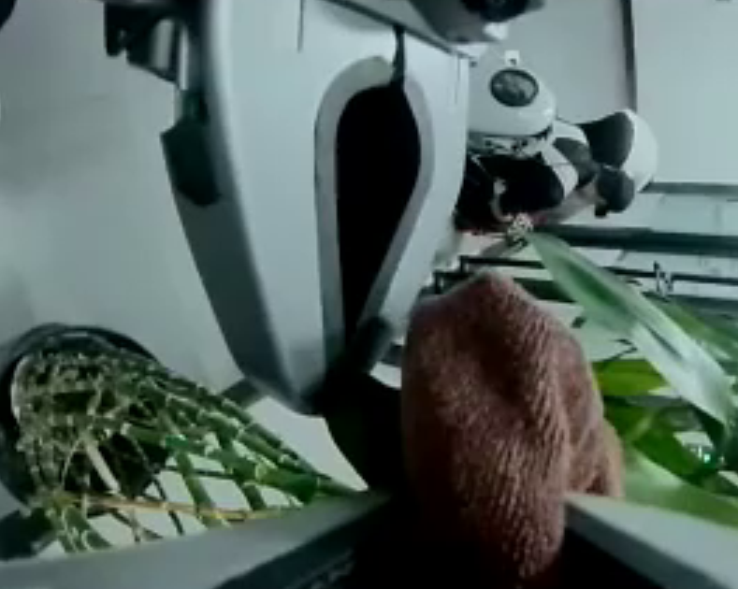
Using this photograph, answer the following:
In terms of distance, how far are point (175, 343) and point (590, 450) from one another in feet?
4.340

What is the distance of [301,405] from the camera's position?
110 millimetres

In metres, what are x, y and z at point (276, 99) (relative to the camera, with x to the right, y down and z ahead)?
(-0.020, -0.038, 0.082)

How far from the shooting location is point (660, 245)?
2024 mm

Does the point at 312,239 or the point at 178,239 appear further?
the point at 178,239

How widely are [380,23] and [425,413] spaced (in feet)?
0.306

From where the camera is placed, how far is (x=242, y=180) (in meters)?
0.082

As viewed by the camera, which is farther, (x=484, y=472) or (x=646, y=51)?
(x=646, y=51)

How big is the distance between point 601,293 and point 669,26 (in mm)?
5631

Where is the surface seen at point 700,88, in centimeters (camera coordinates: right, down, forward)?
(367.6, -240.8, 351.0)

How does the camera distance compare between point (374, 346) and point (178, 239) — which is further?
point (178, 239)

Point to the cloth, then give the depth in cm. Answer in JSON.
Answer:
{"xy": [495, 399], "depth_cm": 8.5}

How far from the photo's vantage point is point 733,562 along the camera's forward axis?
0.045 metres

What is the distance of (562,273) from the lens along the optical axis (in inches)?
7.30

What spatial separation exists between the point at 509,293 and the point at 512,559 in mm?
58

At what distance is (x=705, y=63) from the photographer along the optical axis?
3.356 meters

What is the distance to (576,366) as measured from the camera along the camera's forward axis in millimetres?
92

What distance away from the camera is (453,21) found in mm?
98
